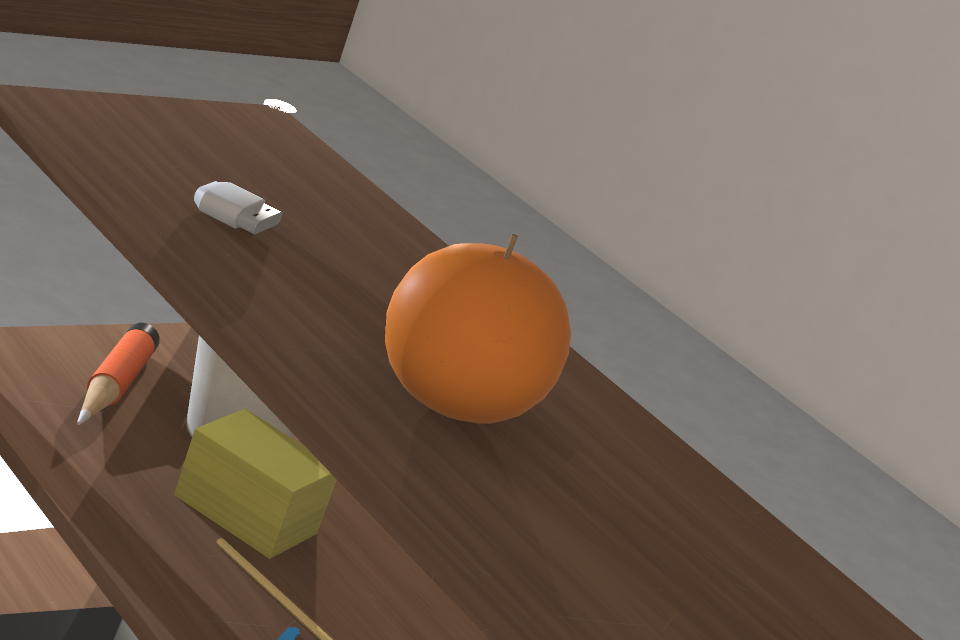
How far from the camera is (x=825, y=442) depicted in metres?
3.838

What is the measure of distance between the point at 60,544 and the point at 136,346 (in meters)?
0.165

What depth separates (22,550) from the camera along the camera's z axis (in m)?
1.026

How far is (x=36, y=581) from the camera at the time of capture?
1.004m

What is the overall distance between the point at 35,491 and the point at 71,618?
158 mm

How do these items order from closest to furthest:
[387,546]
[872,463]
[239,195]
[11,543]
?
[239,195]
[387,546]
[11,543]
[872,463]

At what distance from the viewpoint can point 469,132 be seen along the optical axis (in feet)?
15.509

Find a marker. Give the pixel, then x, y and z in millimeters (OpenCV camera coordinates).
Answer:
[119,369], at (-189, 26, 921)

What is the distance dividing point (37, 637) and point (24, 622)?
14 millimetres

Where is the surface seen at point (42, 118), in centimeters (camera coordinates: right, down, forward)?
(-21.3, -9.8, 85.7)

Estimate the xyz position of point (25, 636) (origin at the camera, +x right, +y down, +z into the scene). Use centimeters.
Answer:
(-24.4, 17.0, 94.5)

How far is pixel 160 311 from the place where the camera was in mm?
3315

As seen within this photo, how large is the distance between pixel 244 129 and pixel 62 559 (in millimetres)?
285

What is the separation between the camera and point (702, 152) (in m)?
4.147

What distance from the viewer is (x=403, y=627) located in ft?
2.727

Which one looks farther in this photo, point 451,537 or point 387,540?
point 387,540

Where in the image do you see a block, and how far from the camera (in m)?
[255, 482], 0.839 m

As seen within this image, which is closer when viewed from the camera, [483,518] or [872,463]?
[483,518]

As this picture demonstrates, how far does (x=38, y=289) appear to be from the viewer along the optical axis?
3227 millimetres
